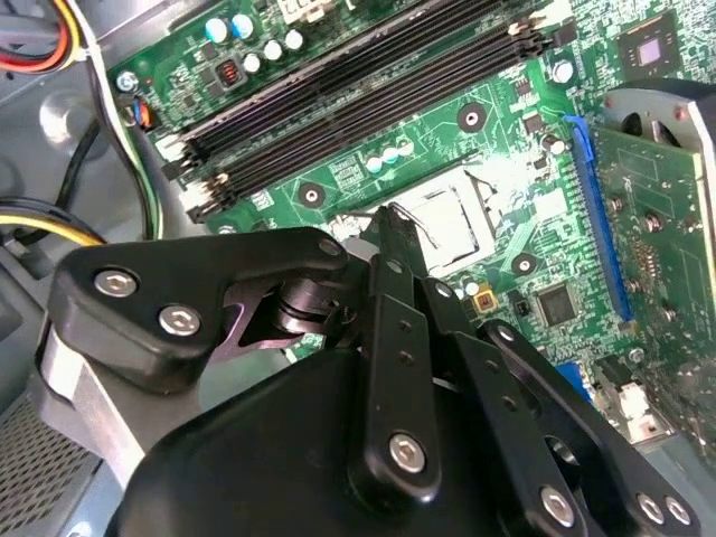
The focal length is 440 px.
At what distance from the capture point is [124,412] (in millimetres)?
66

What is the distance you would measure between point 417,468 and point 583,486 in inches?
1.95

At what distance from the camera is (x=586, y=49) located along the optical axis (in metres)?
0.17

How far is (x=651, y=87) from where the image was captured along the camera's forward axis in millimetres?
134

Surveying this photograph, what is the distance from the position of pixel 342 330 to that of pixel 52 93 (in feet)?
0.56

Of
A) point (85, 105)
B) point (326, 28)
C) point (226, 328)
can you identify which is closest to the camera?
point (226, 328)

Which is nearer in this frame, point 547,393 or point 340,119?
point 547,393

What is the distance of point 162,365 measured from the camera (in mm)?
68

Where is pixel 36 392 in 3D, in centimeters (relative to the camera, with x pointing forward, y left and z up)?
(8.0, 5.8, -2.3)

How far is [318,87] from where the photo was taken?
0.17 metres

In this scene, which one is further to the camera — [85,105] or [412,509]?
[85,105]

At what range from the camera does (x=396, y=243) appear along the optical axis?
0.467 feet

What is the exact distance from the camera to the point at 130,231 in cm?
21.1

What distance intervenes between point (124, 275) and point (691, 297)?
17.1 cm

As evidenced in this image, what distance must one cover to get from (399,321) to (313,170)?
0.11 meters

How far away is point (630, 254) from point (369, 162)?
11.4 centimetres

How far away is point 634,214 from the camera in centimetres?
16.3

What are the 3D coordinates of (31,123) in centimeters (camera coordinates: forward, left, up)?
(19.1, 14.1, 6.2)

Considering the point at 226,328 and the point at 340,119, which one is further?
the point at 340,119

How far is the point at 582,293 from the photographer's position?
0.719ft

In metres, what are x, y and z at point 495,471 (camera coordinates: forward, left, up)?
(0.072, -0.023, -0.034)

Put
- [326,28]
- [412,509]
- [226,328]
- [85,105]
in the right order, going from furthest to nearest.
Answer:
[85,105] → [326,28] → [226,328] → [412,509]
